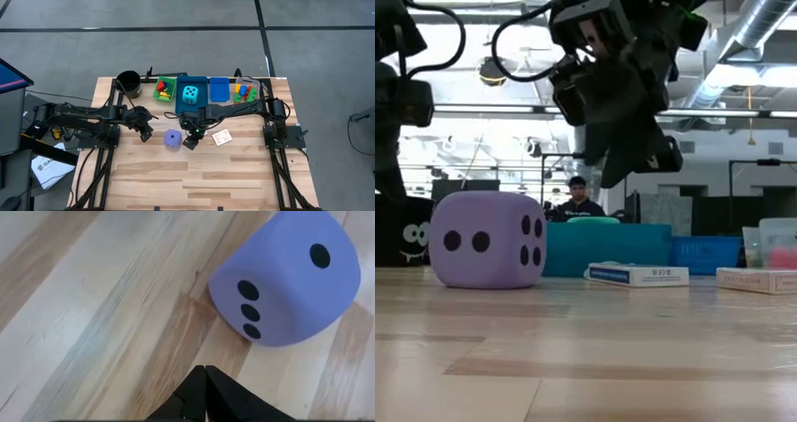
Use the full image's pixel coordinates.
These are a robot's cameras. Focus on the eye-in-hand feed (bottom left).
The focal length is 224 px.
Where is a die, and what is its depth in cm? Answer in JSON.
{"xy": [285, 283], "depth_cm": 12.8}
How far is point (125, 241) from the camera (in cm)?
18.6
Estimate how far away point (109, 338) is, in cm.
17.2
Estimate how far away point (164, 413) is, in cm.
6.1
